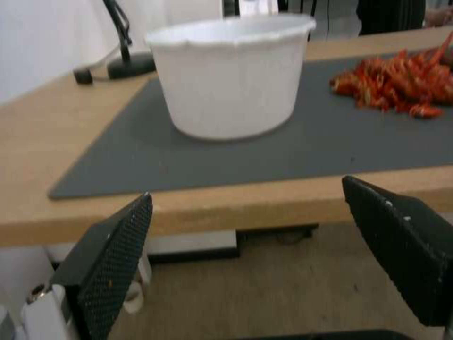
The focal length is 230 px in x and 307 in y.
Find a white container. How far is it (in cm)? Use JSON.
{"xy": [230, 71], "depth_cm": 26.2}
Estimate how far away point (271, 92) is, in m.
0.289
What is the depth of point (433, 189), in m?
0.210
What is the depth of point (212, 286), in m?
1.041
